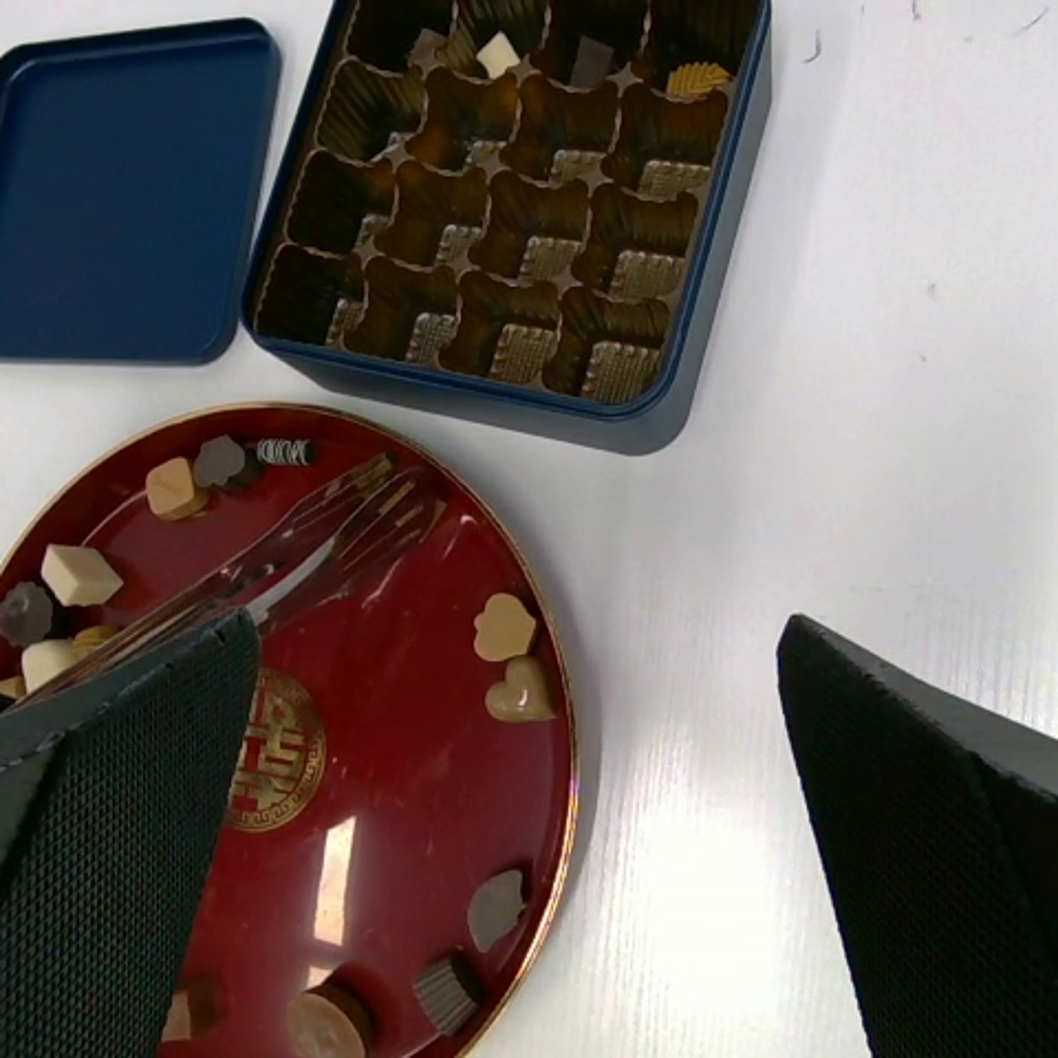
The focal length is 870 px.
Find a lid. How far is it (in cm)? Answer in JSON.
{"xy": [113, 181], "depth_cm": 46.4}
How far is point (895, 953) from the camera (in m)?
0.10
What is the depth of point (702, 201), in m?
0.32
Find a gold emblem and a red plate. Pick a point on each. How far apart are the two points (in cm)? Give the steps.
Gold emblem: at (285, 739), depth ≈ 37.5 cm
Red plate: at (347, 876), depth ≈ 35.7 cm
Gap in the image plane ≈ 6.1 cm
Depth gap = 37.5 - 35.7 = 1.8 cm
Distance = √(gap in the image plane² + depth gap²) = √(6.1² + 1.8²) = 6.4 cm
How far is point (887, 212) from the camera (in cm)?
34.9
